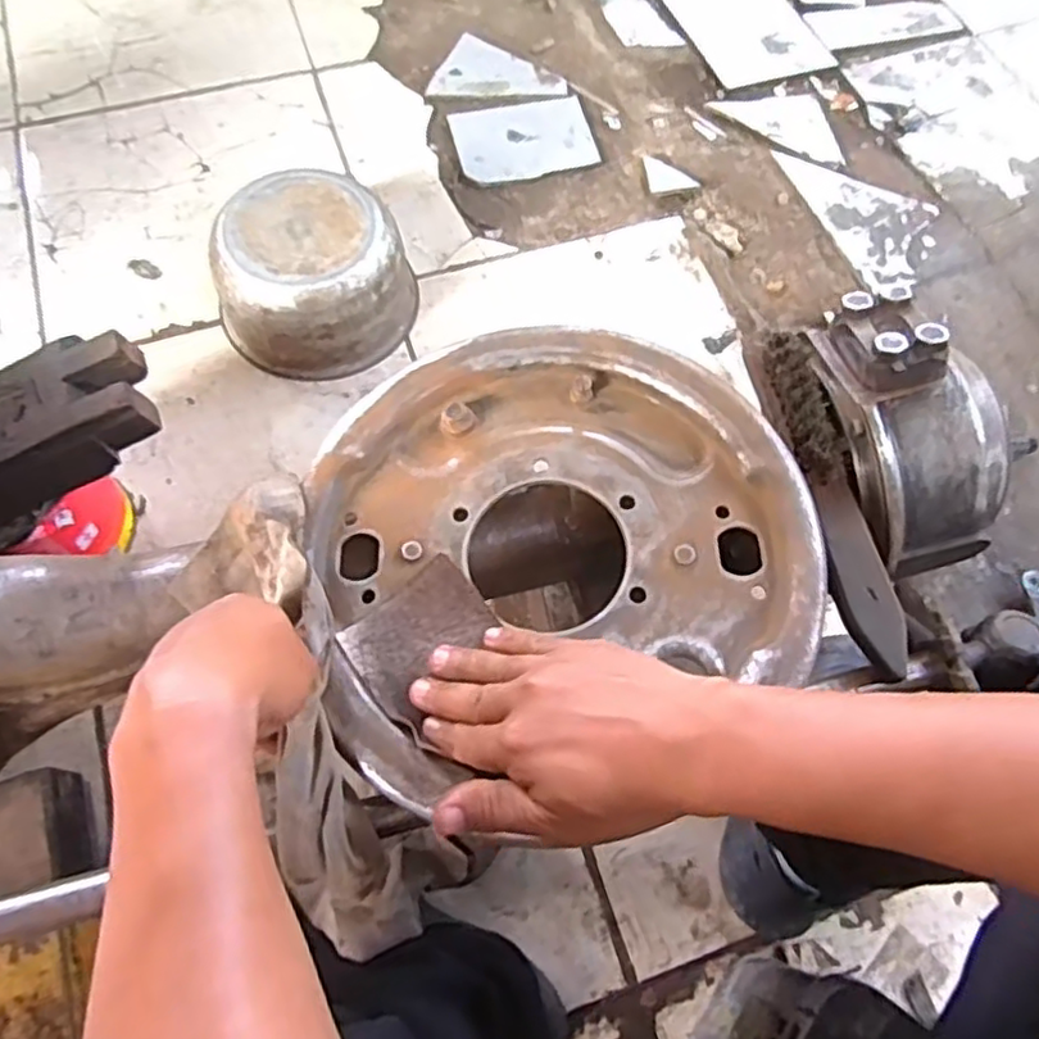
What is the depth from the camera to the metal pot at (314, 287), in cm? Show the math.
Edges: (314, 168), (314, 381)
Actual size across the view ~ 24.6 cm
Size in the image = 381 - 168 = 213 px
Focal length ~ 780 px
Depth = focal length * actual size / size in the image = 780 * 24.6 / 213 = 90.1 cm
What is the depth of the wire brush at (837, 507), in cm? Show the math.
Edges: (771, 332), (899, 681)
Actual size across the view ~ 22.7 cm
Size in the image = sqrt((899 - 771)**2 + (681 - 332)**2) = 372 px
Depth = focal length * actual size / size in the image = 780 * 22.7 / 372 = 47.6 cm
